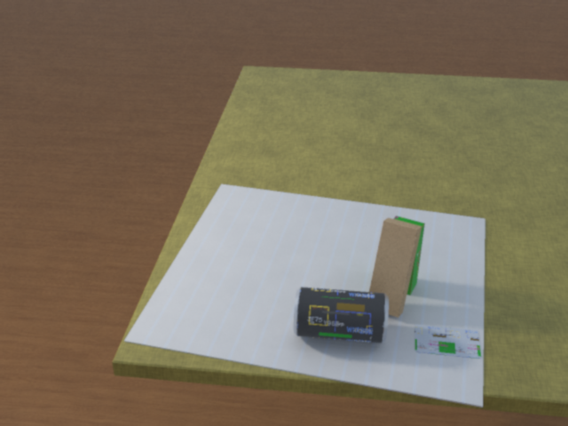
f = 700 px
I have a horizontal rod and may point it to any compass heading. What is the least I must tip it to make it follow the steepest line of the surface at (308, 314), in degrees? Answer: 54 deg
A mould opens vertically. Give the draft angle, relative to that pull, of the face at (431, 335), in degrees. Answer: 90 deg
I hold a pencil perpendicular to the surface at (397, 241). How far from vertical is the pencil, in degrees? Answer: 70 deg
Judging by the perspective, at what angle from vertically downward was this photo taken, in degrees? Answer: 57 deg
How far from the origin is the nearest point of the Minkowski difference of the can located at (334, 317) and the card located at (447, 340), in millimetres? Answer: 40 mm
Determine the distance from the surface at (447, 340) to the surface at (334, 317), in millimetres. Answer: 165 mm
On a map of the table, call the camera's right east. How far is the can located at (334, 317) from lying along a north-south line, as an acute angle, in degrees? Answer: 83 deg
